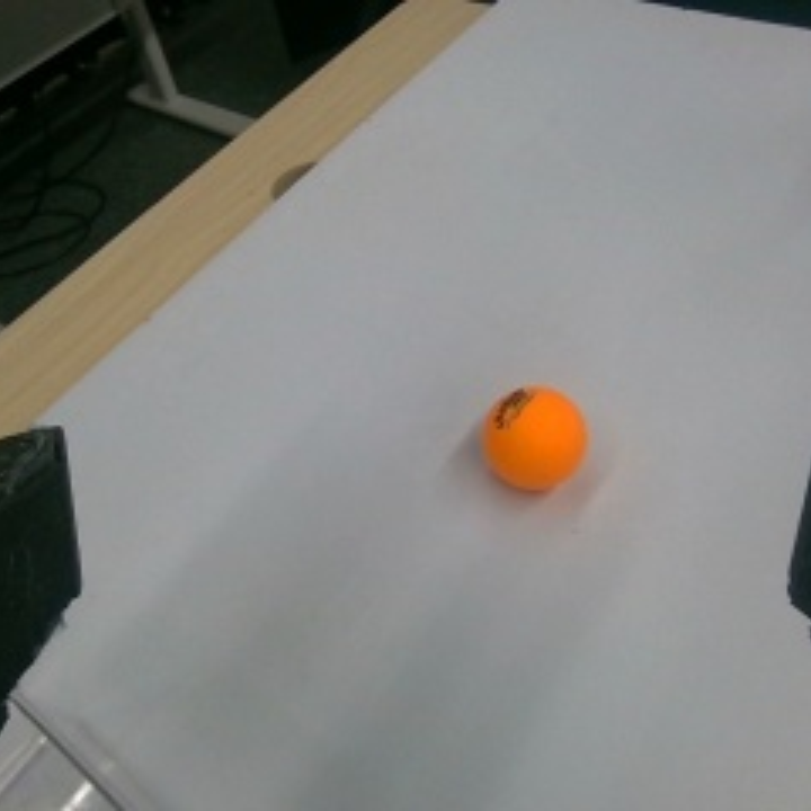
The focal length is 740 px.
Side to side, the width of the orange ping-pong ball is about 0.039 metres.
